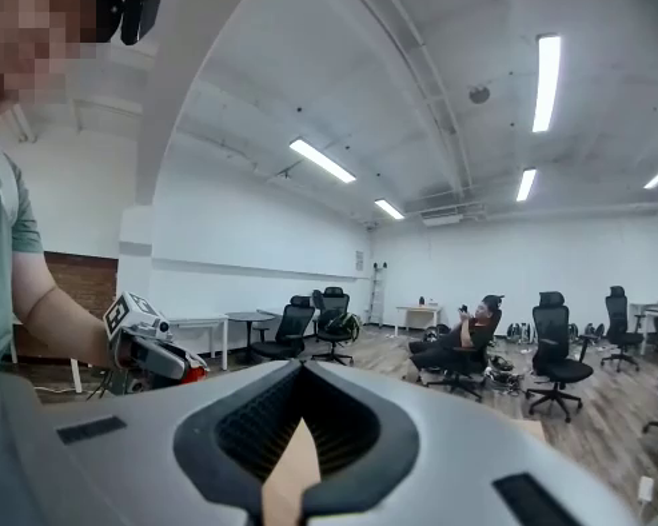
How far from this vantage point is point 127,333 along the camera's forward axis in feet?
0.652

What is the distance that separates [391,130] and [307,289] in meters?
3.296

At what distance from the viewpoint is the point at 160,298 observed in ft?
7.034

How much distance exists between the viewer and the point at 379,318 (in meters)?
5.580

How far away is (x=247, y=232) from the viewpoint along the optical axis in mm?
3166

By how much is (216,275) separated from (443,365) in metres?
3.168

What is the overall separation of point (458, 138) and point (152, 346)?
147.81 inches

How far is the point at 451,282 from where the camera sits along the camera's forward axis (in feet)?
14.544

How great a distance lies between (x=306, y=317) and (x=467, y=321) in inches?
74.12

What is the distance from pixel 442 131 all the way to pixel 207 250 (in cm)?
384.2

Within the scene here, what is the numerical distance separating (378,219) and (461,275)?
2.505 metres

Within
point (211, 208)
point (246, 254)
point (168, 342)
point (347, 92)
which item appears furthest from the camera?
point (246, 254)

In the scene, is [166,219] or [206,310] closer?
[166,219]

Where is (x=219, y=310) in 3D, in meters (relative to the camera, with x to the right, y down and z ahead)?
(-1.687, 0.743, 2.796)

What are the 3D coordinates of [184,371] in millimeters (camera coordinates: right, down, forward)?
(-178, 139, 196)

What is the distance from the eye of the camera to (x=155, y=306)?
6.834 feet

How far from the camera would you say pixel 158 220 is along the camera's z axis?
2.107 meters

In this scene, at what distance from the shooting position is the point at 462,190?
12.856 ft

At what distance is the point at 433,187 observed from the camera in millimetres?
4126

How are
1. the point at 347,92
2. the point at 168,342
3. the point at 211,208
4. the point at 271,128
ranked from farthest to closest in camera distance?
the point at 211,208 > the point at 271,128 > the point at 347,92 > the point at 168,342

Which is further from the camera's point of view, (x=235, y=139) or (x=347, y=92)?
(x=235, y=139)

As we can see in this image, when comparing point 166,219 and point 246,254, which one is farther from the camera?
point 246,254

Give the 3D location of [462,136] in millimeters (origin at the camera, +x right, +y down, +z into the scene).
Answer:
(2159, -1979, 2634)
